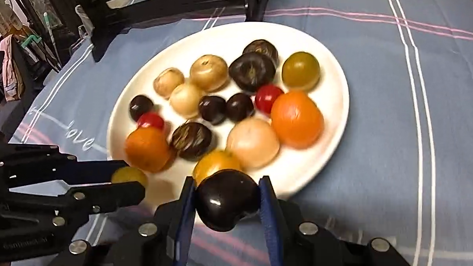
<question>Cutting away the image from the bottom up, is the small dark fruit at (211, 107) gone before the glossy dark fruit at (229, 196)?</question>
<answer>No.</answer>
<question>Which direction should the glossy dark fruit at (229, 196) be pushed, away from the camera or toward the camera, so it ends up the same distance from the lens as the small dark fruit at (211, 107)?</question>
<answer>Away from the camera.</answer>
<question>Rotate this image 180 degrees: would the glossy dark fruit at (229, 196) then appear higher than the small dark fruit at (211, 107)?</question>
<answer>Yes.</answer>
